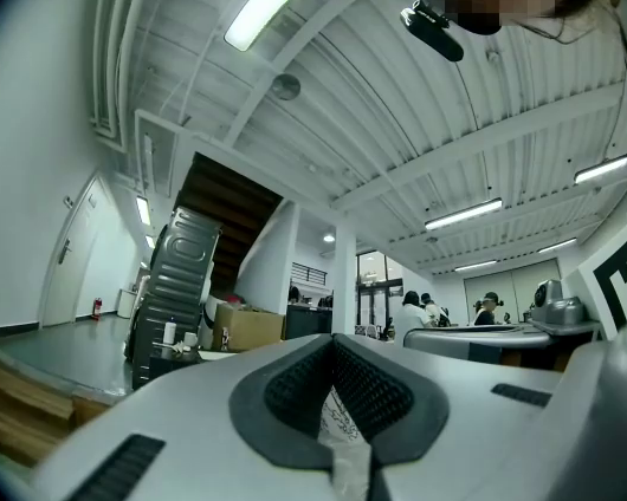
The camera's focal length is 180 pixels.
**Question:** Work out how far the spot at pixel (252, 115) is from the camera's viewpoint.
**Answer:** roughly 156.5cm

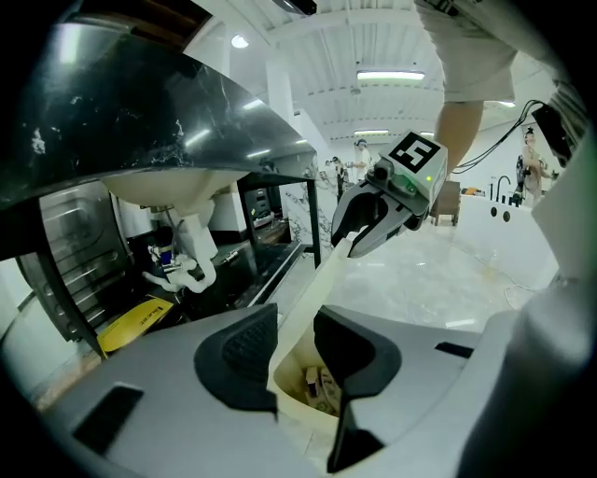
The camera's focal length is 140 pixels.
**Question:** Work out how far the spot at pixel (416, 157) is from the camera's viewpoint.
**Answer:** roughly 13.2cm

